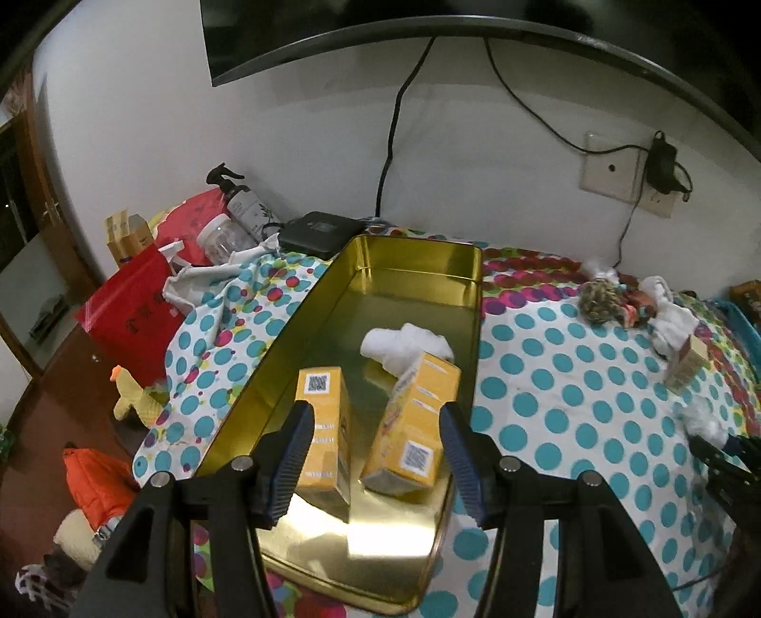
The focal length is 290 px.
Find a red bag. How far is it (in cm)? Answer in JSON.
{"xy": [133, 304], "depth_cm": 30.3}
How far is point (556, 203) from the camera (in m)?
0.325
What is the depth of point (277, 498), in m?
0.068
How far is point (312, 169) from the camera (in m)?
0.427
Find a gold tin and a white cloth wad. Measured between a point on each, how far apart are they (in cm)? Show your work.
Gold tin: pixel (289, 331), depth ≈ 23.9 cm
White cloth wad: pixel (404, 346), depth ≈ 22.2 cm
Gap in the image plane ≈ 9.6 cm
Depth gap = 23.9 − 22.2 = 1.7 cm
Total distance = √(gap in the image plane² + depth gap²) = √(9.6² + 1.7²) = 9.7 cm
